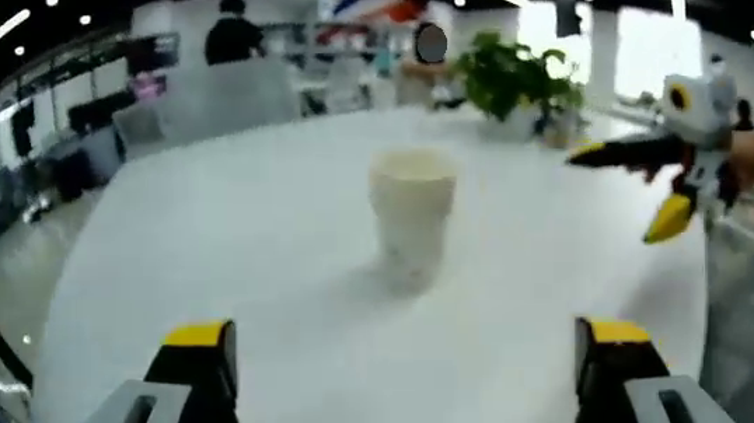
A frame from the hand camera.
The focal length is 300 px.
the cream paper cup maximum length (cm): 12.6
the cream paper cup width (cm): 5.6
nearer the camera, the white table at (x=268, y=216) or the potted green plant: white table
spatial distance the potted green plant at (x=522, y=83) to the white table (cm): 66.6
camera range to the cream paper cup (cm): 22.4
